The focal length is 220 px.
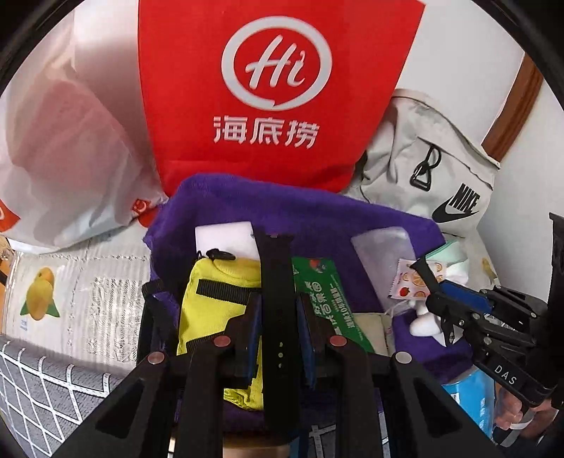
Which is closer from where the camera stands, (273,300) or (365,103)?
(273,300)

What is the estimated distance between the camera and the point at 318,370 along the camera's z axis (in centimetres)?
6.8

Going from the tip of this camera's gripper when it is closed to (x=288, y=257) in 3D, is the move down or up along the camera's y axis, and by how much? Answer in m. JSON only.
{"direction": "up", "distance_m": 0.027}

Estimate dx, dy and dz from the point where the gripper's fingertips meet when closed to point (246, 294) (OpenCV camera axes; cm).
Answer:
(-2.1, -0.3, 0.8)

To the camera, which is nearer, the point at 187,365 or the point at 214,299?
the point at 187,365

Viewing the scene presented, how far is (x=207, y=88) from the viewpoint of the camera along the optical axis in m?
0.133

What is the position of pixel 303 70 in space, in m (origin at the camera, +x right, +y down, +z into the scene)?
(0.020, -0.136, 0.129)

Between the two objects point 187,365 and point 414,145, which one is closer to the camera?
point 187,365

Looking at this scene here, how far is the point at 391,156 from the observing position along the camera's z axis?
23.4 cm

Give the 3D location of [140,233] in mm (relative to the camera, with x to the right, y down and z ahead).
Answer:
(-147, -12, 197)

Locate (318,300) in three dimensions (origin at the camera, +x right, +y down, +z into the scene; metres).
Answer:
(0.033, 0.046, 0.172)

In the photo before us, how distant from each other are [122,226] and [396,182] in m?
0.333

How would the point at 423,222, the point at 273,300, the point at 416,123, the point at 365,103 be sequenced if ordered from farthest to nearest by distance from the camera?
the point at 423,222, the point at 416,123, the point at 365,103, the point at 273,300

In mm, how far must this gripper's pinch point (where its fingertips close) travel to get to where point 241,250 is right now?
58

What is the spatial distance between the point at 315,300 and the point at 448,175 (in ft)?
0.830

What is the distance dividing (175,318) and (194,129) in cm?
15.8

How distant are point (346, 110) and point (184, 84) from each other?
0.142 m

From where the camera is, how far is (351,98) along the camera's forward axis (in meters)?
0.152

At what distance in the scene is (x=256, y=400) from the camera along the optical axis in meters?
0.115

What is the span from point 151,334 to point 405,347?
23.0 cm

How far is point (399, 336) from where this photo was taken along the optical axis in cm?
18.3

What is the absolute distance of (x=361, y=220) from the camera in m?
0.241

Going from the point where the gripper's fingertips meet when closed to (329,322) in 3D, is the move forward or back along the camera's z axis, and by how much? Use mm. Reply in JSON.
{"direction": "back", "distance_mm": 36}

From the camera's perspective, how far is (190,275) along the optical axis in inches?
5.47

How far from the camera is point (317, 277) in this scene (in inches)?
7.64

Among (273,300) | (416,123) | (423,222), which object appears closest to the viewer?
(273,300)

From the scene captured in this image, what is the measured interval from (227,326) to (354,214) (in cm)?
19.6
